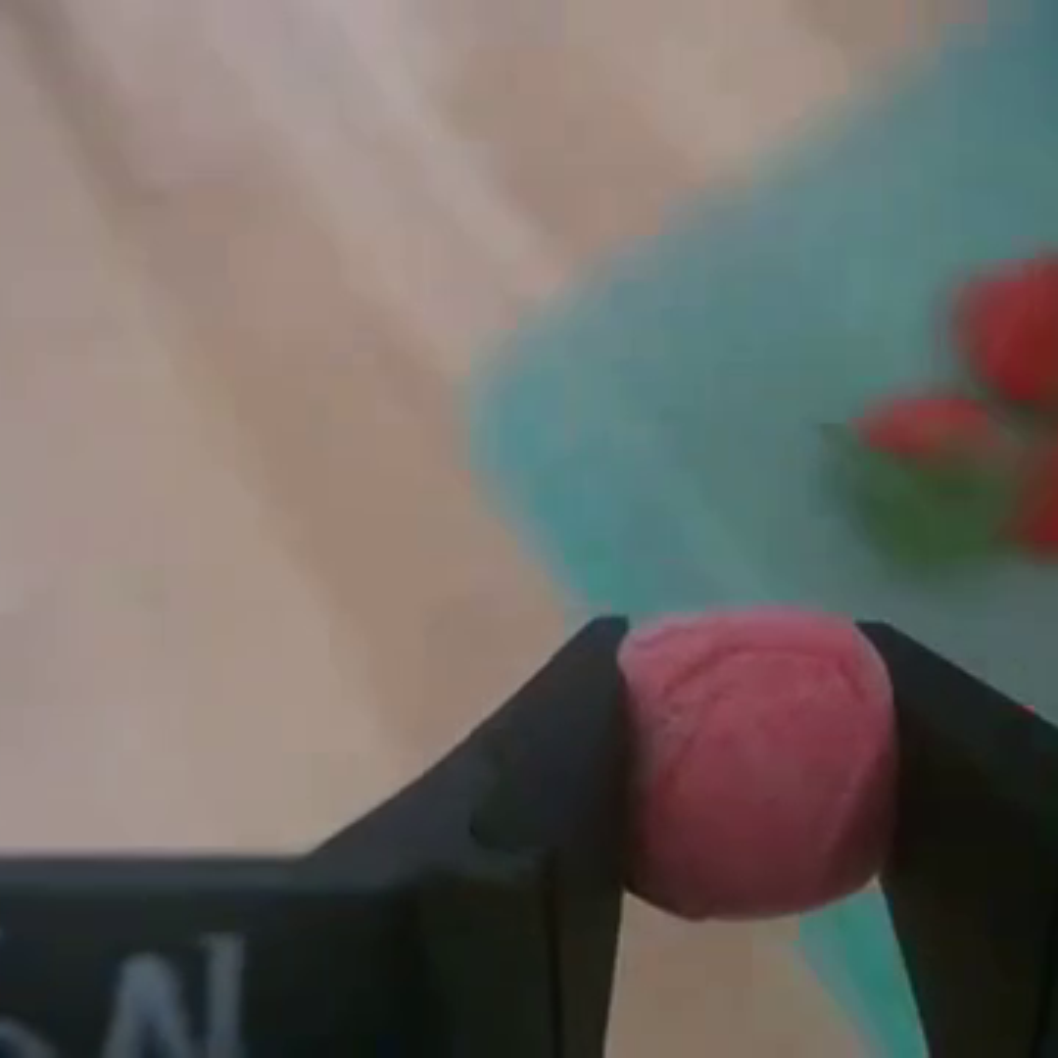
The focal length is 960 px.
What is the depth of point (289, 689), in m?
0.238
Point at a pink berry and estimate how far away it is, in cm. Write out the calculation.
Location: (759, 689)
Edges: (754, 612), (767, 915)
Span in the image = √((767 - 754)² + (915 - 612)²) = 303 px
True span ≈ 2.8 cm
Distance from the camera = focal length × true span / span in the image = 960 × 2.8 / 303 = 8.9 cm
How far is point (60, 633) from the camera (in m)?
0.252
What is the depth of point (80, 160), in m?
0.293
